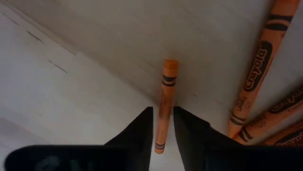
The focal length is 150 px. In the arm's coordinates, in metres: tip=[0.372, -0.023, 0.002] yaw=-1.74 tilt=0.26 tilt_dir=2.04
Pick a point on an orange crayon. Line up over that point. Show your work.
Orange crayon: at (164, 102)
Where the gripper would land: (166, 113)
Offset right in the image ≈ -0.002 m
Offset up in the image ≈ 0.012 m
Image right, in the arm's axes = (cos(yaw), sin(yaw)) = (cos(-1.74), sin(-1.74)) = (-0.168, -0.986)
Image up, in the arm's axes = (-sin(yaw), cos(yaw)) = (0.986, -0.168)
Move = offset right × image right + offset up × image up = -0.002 × (-0.168, -0.986) + 0.012 × (0.986, -0.168) = (0.012, 0.000) m
New position = tip + move = (0.372, -0.023) + (0.012, 0.000) = (0.384, -0.023) m
Length of the move = √(0.012² + 0.000²) = 0.012 m
Lined up to begin with (within 0.02 m)? 0.012 < 0.02, so yes
